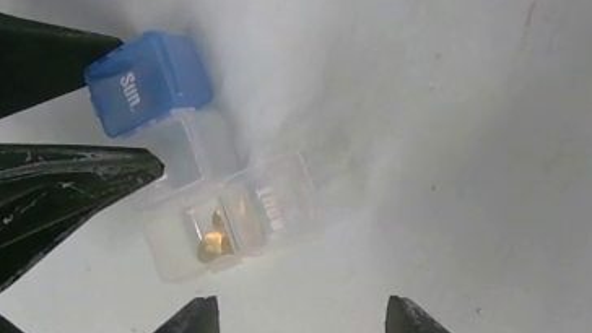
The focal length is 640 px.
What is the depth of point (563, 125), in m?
0.178
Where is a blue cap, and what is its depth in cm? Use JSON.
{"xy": [153, 77], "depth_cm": 21.7}
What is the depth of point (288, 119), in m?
0.221
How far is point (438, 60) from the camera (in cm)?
19.1
